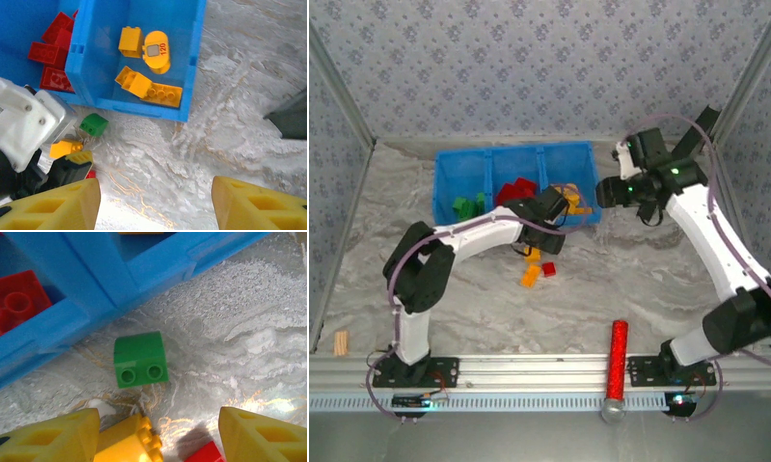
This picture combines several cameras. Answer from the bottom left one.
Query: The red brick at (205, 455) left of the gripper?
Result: no
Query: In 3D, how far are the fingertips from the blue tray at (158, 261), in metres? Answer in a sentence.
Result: The straight-line distance between the gripper tips and the blue tray at (158, 261) is 0.074 m.
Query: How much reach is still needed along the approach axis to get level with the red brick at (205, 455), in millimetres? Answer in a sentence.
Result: In the pointing direction, the distance still to close between the jaws and the red brick at (205, 455) is 18 mm.
